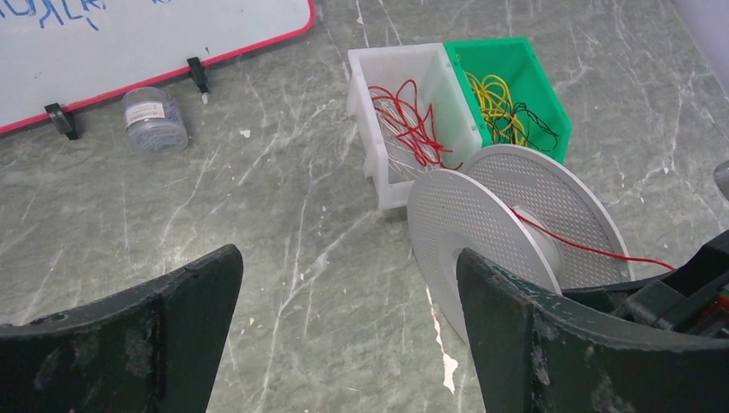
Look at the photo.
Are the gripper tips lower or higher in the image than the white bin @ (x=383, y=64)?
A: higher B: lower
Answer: B
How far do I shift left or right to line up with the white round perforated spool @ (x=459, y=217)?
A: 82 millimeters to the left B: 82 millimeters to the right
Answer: B
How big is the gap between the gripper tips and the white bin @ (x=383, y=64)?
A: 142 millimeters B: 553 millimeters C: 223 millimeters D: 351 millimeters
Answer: D
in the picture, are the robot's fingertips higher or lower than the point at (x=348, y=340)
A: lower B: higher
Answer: B
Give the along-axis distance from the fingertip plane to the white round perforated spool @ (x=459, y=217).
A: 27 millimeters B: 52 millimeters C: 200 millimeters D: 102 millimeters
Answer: D
